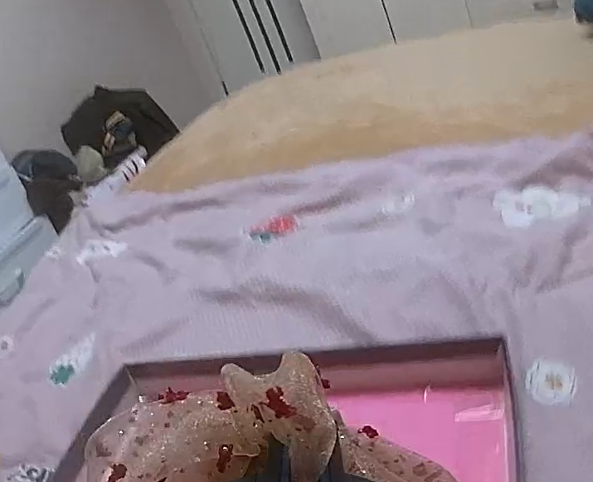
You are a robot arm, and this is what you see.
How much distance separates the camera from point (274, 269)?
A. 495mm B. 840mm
A.
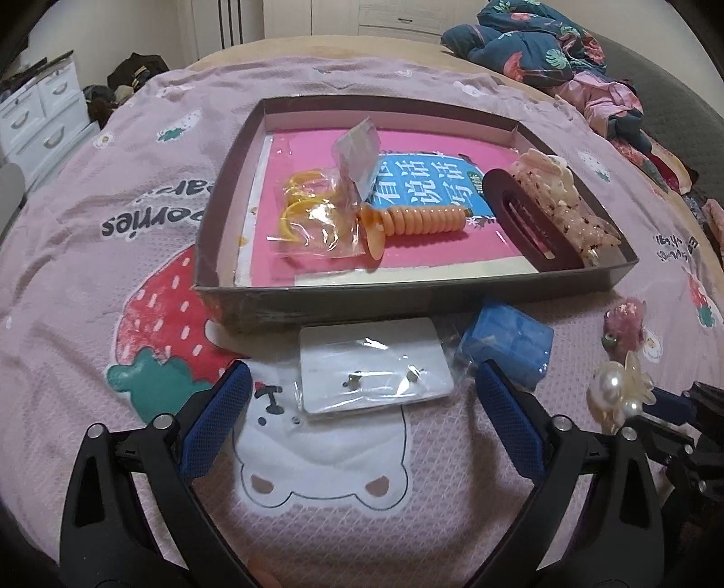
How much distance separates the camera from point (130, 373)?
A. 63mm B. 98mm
B.
